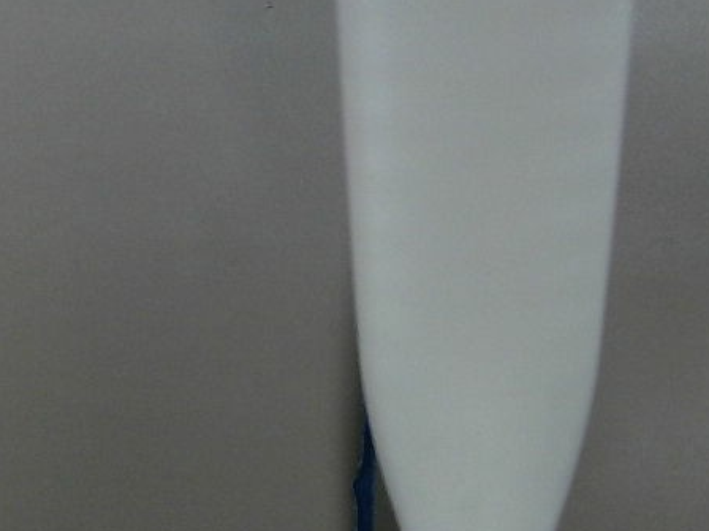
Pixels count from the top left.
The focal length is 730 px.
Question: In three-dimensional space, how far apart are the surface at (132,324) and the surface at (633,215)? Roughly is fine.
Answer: 211 mm

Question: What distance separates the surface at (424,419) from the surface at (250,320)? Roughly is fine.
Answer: 191 mm

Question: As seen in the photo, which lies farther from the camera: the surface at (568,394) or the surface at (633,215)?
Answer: the surface at (633,215)

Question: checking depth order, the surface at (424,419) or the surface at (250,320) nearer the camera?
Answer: the surface at (424,419)

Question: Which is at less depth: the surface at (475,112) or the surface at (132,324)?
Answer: the surface at (475,112)

